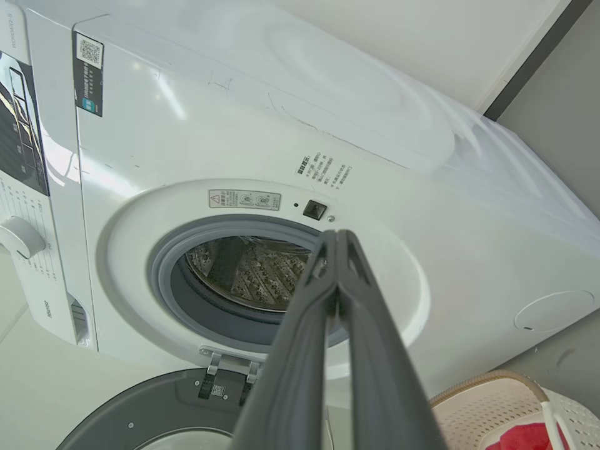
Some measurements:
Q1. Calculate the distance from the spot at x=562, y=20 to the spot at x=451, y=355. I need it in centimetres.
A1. 80.2

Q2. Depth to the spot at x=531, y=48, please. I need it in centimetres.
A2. 67.8

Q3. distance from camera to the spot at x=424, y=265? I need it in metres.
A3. 0.372

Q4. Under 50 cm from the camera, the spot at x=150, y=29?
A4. Yes

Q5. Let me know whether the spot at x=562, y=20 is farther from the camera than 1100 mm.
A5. No

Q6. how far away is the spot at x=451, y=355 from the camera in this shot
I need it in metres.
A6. 0.515

